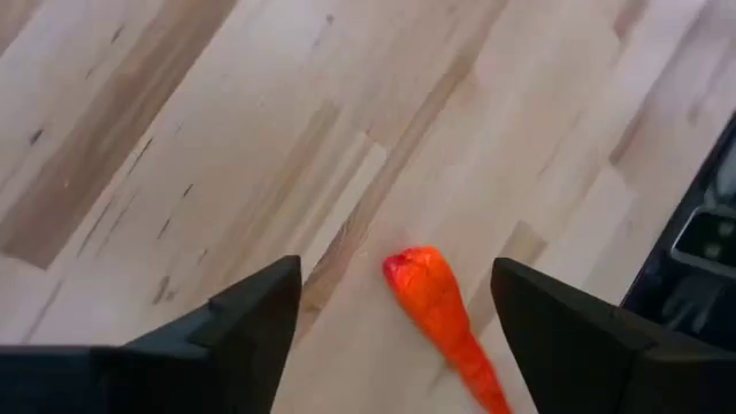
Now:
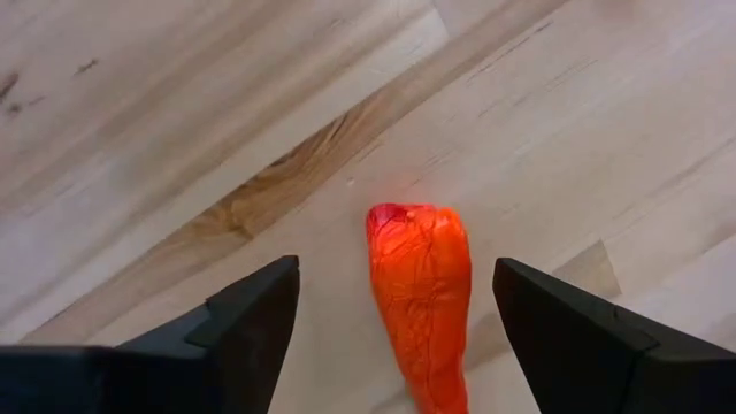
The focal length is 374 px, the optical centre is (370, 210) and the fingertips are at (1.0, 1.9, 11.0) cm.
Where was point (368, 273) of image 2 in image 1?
[398, 304]
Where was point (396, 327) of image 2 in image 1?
[428, 325]
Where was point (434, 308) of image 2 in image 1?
[442, 305]
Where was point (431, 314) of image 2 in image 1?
[442, 308]
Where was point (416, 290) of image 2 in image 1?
[429, 299]
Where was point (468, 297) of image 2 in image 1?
[459, 291]
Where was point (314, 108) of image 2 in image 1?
[332, 220]
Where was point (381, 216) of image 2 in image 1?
[392, 265]
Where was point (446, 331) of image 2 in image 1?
[456, 314]
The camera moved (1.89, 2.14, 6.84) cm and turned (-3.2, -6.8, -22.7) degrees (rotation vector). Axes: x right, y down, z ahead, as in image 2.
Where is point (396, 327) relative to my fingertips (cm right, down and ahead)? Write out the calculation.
In image 1: (428, 325)
Lens distortion: small
Without the rotation = (428, 325) rotated by (3.2, 6.8, 22.7) degrees = (426, 327)
Parallax in x = 426 - 396 = 30 px
Pixels from centre = 426 - 370 = 56 px
Depth = (focal length · move right - pixels from centre · move ahead) / parallax = (374 · 1.89 - 56 · 6.84) / 30 = (706.86 - 383.04) / 30 = 323.82 / 30 = 10.8 cm
Right of the camera = (x - centre x) · depth / focal length = (396 - 370) · 10.8 / 374 = 0.8 cm
Down from the camera = (y - centre y) · depth / focal length = (327 - 210) · 10.8 / 374 = 3.4 cm
Offset = (right, down, depth) - fingertips = (0.8, 3.4, 10.8) - (1.0, 1.9, 11.0) = (-0.2, 1.5, -0.2) cm
Would closing now pinch that exact spot? maybe
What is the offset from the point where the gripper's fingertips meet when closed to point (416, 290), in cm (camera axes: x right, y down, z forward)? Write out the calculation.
In image 1: (429, 299)
Lens distortion: small
Without the rotation = (429, 299) rotated by (3.2, 6.8, 22.7) degrees = (438, 304)
Parallax in x = 438 - 416 = 22 px
Pixels from centre = 438 - 370 = 68 px
Depth = (focal length · move right - pixels from centre · move ahead) / parallax = (374 · 1.89 - 68 · 6.84) / 22 = (706.86 - 465.12) / 22 = 241.74 / 22 = 11.0 cm
Right of the camera = (x - centre x) · depth / focal length = (416 - 370) · 11.0 / 374 = 1.4 cm
Down from the camera = (y - centre y) · depth / focal length = (290 - 210) · 11.0 / 374 = 2.4 cm
Offset = (right, down, depth) - fingertips = (1.4, 2.4, 11.0) - (1.0, 1.9, 11.0) = (0.4, 0.5, 0.0) cm
Would closing now pinch that exact spot? yes
